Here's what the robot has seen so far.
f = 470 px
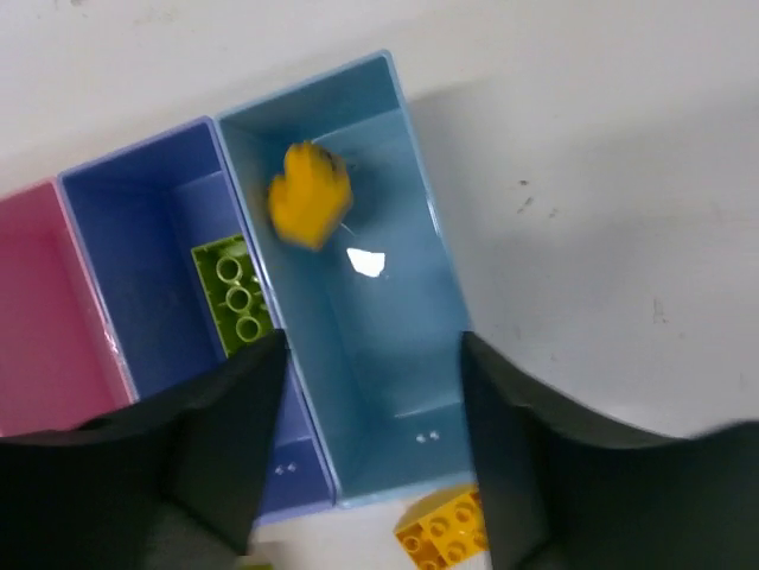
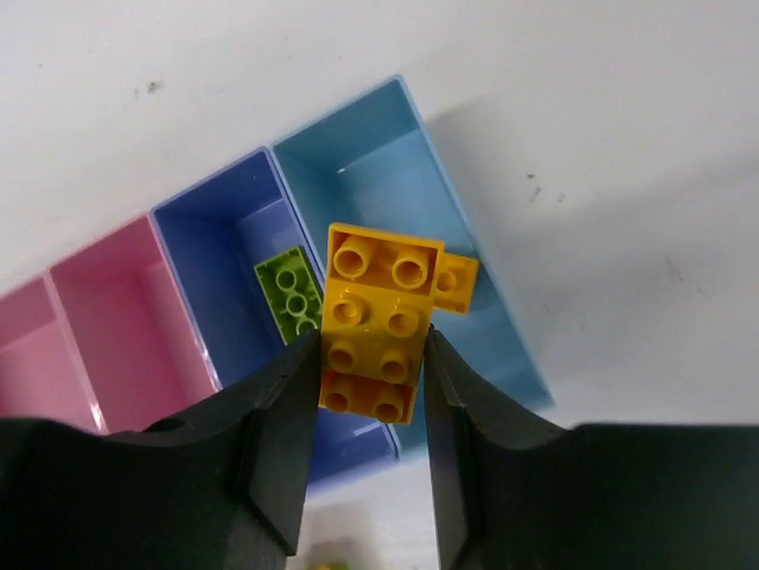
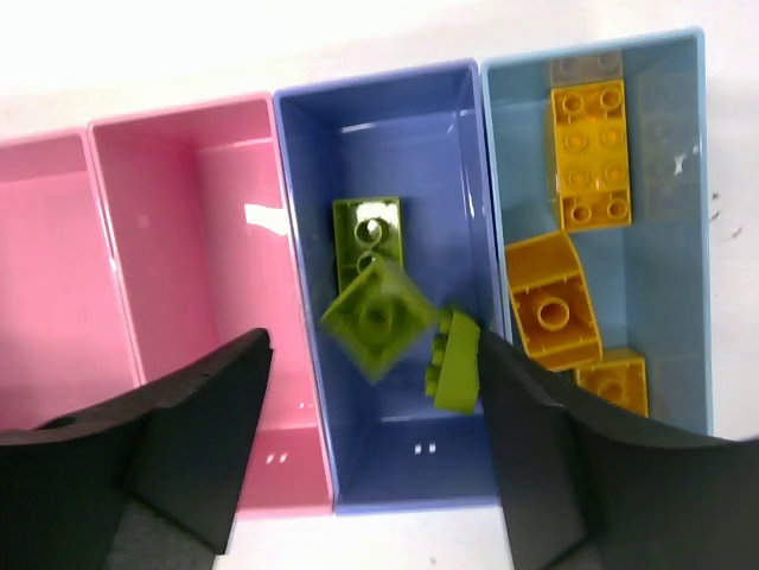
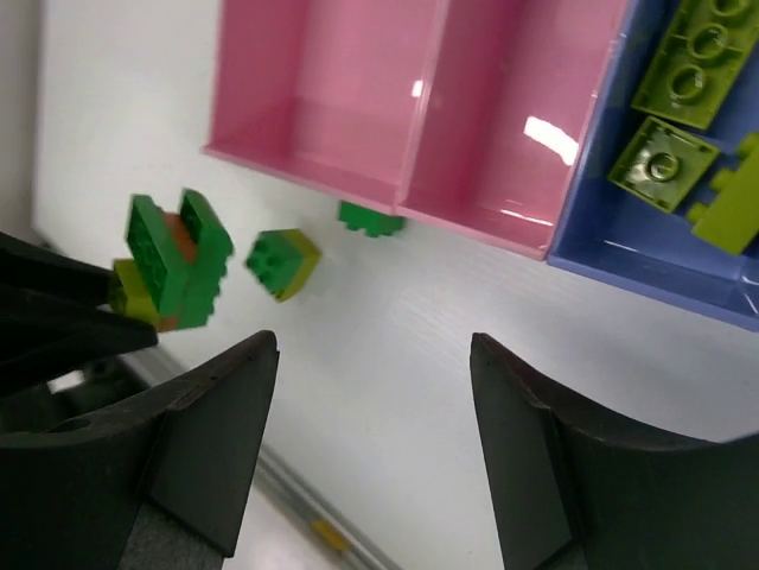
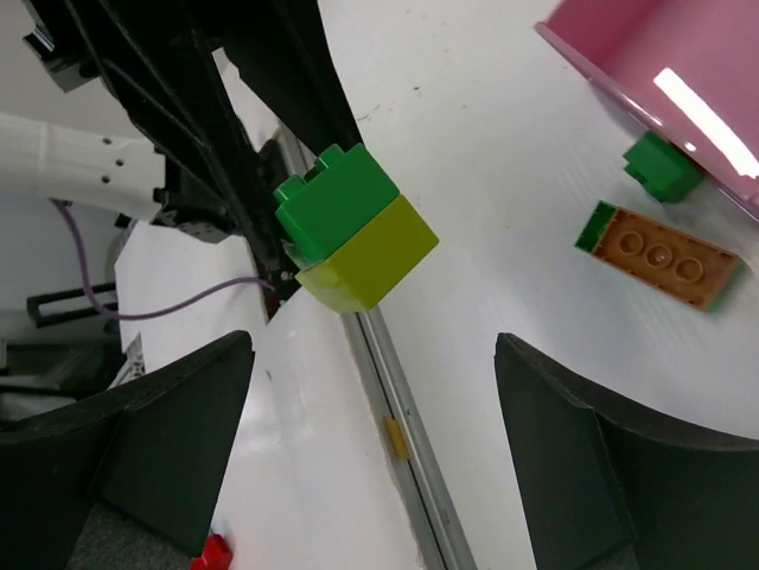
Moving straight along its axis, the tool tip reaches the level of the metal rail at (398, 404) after 10 cm.
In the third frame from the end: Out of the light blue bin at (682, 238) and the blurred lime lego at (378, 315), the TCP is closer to the blurred lime lego.
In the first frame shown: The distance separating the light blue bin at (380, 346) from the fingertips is 11 cm.
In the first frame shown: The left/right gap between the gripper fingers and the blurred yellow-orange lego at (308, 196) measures 3 cm to the left.
